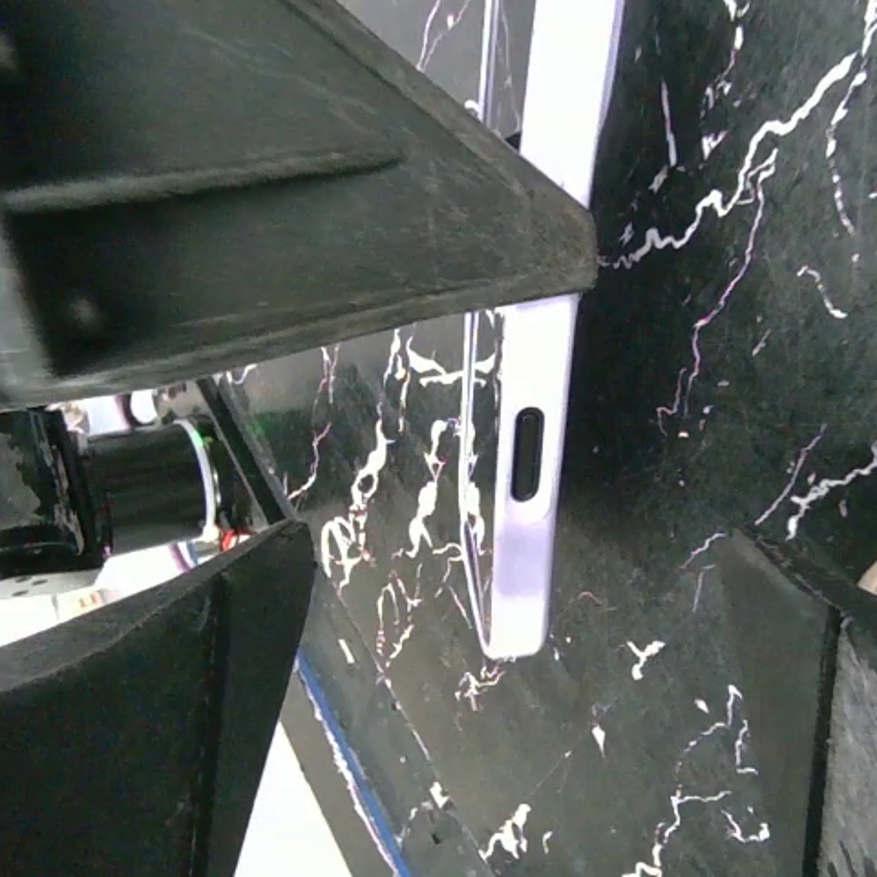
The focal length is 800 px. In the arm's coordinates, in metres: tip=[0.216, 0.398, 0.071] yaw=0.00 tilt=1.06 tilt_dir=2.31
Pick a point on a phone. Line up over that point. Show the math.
Phone: at (517, 329)
Spot straight below the gripper: (692, 497)
Offset right in the image ≈ -0.003 m
Offset up in the image ≈ 0.039 m
Image right, in the arm's axes = (cos(yaw), sin(yaw)) = (cos(0.00), sin(0.00)) = (1.000, 0.000)
Image up, in the arm's axes = (-sin(yaw), cos(yaw)) = (0.000, 1.000)
Move = offset right × image right + offset up × image up = -0.003 × (1.000, 0.000) + 0.039 × (0.000, 1.000) = (-0.003, 0.039) m
New position = tip + move = (0.216, 0.398) + (-0.003, 0.039) = (0.213, 0.437) m
Length of the move = √((-0.003)² + 0.039²) = 0.039 m
Lined up already (within 0.02 m)? 0.039 ≥ 0.02, so no
